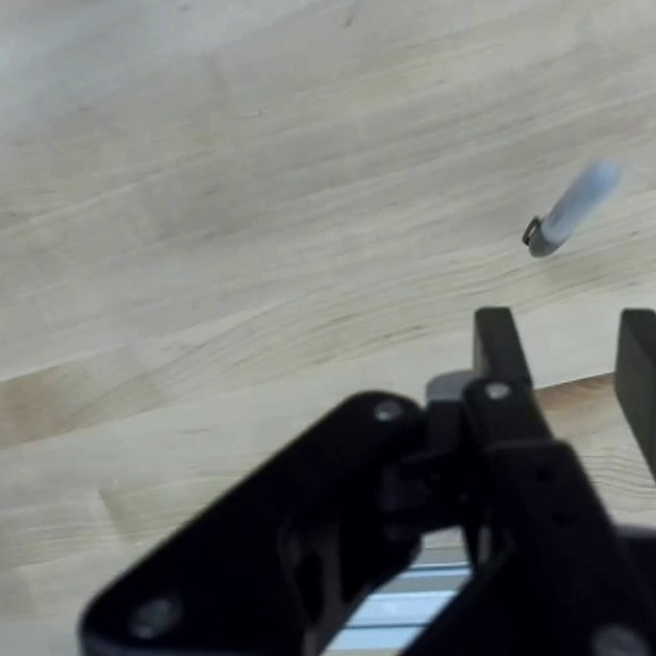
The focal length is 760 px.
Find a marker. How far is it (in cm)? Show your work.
Location: (578, 206)
Endpoints: (528, 250), (617, 164)
Span in the image = √((617 − 528)² + (250 − 164)²) = 124 px
Real span ≈ 5.8 cm
Depth = focal length × real span ÷ span in the image = 760 × 5.8 ÷ 124 = 35.5 cm
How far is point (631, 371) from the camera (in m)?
0.164
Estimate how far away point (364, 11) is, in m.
0.349
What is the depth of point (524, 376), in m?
0.135
